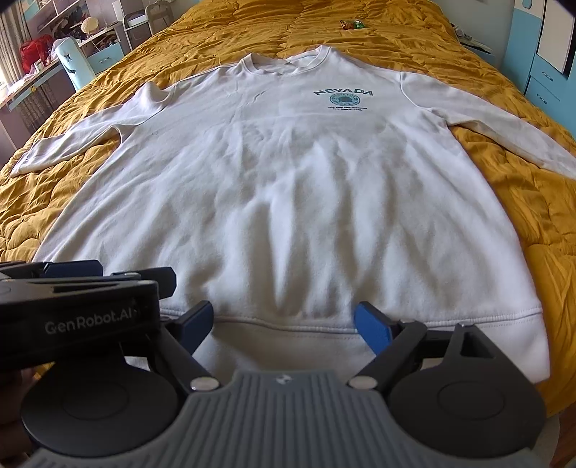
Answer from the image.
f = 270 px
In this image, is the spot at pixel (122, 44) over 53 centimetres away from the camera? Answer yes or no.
yes
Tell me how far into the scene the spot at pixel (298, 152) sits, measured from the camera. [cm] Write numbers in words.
twenty-seven centimetres
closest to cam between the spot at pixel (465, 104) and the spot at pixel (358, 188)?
the spot at pixel (358, 188)
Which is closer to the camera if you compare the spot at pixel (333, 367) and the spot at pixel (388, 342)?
the spot at pixel (388, 342)
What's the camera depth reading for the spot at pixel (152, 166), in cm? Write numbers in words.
thirty centimetres
